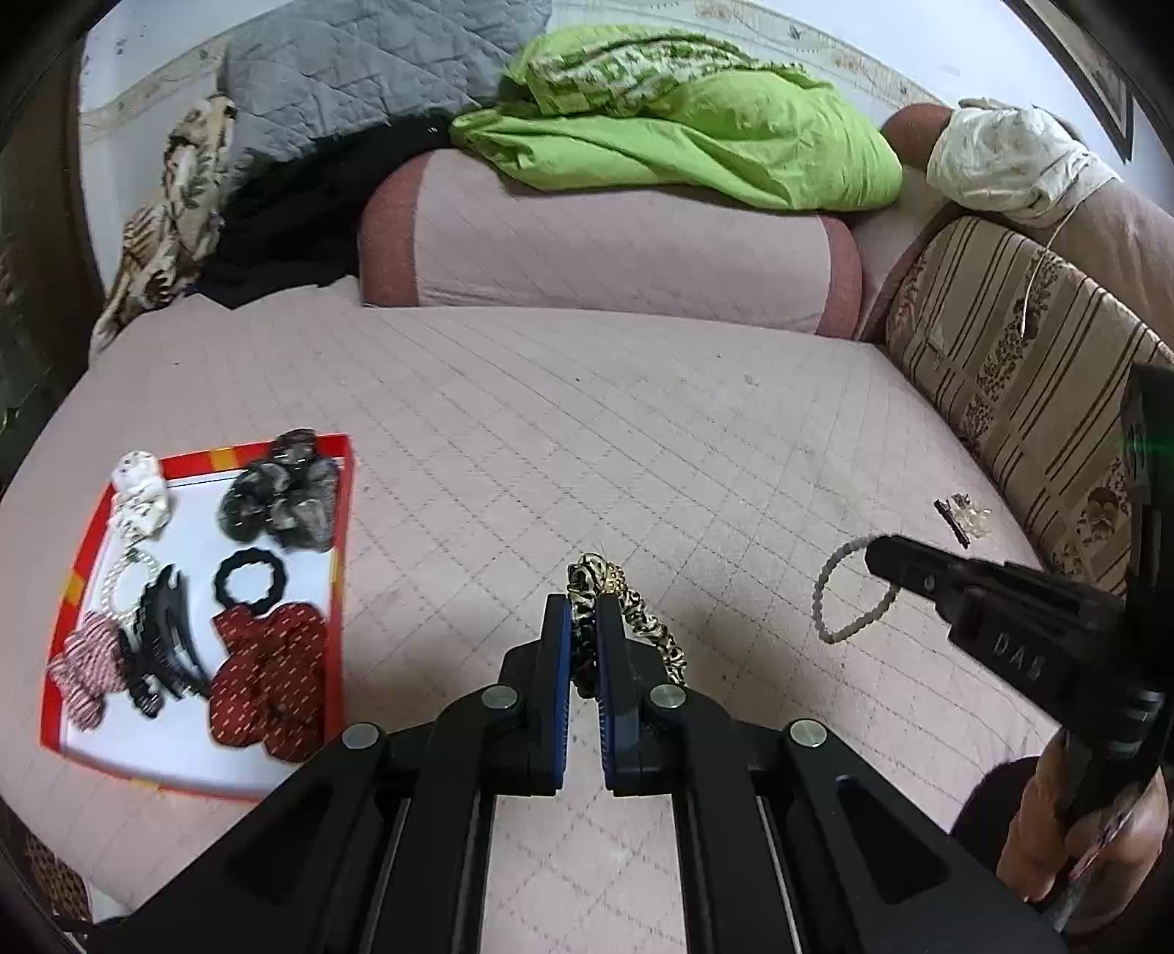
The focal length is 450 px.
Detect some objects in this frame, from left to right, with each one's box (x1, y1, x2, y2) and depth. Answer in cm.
red patterned bow: [209, 602, 326, 762]; 17.3 cm
black hair tie: [214, 547, 288, 616]; 24.4 cm

